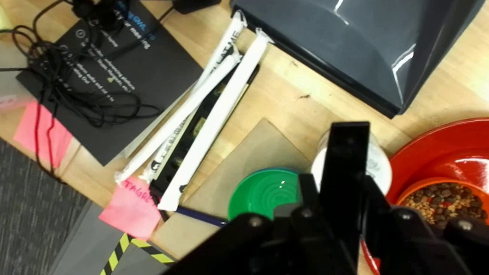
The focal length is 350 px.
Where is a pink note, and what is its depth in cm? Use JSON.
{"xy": [130, 214], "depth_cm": 48.8}
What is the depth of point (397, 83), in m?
0.390
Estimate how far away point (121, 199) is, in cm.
48.8
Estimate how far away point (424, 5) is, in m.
0.365
